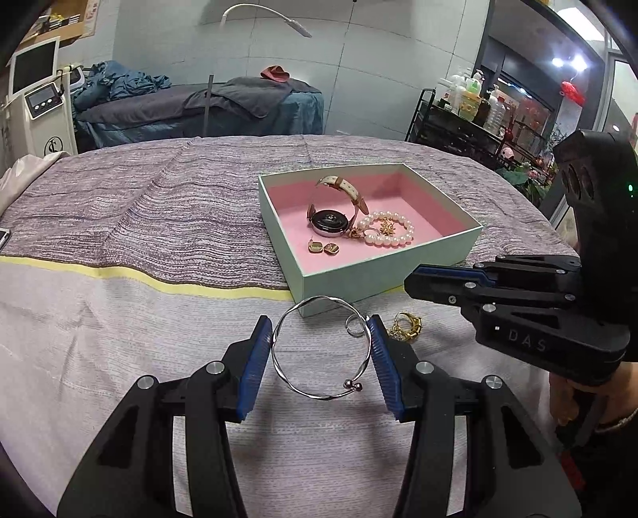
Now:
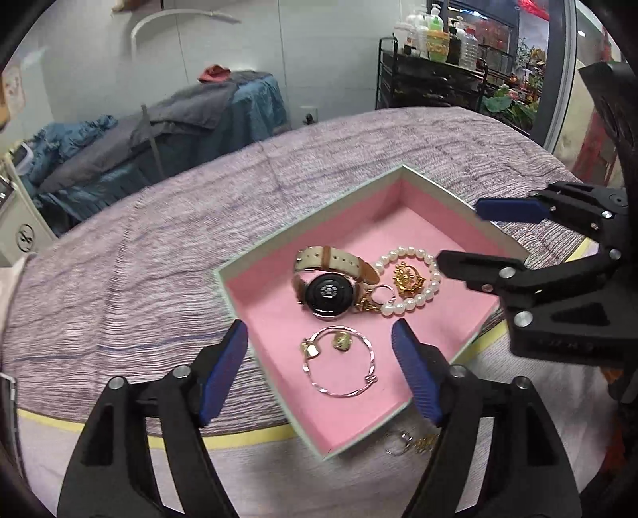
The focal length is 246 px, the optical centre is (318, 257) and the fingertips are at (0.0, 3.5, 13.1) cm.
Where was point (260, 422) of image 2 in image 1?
[250, 282]
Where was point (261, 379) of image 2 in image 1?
[263, 256]
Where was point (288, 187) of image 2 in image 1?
[317, 164]
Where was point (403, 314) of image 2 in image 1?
[380, 246]
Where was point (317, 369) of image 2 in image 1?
[309, 260]
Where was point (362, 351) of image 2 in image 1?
[344, 259]
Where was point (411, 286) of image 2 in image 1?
[391, 232]
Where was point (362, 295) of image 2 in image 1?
[353, 226]
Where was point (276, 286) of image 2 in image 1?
[294, 211]
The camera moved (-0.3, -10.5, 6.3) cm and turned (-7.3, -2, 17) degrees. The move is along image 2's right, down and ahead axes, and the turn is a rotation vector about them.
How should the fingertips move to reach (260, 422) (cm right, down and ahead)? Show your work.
In image 1: (250, 282)
Lens distortion: too large to triangulate
Estimated depth ≈ 14.1 cm
Right of the camera ≈ -4.1 cm
Down from the camera ≈ 11.6 cm
From the fingertips = (right, down, depth) − fingertips = (-4.1, 11.6, 14.1) − (0.0, 3.5, 13.1) = (-4.1, 8.1, 1.0) cm
Between the fingers? no
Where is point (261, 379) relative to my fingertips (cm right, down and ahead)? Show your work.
In image 1: (263, 256)
Lens distortion: too large to triangulate
Estimated depth ≈ 16.2 cm
Right of the camera ≈ -4.2 cm
Down from the camera ≈ 9.0 cm
From the fingertips = (right, down, depth) − fingertips = (-4.2, 9.0, 16.2) − (0.0, 3.5, 13.1) = (-4.2, 5.5, 3.1) cm
Between the fingers? no
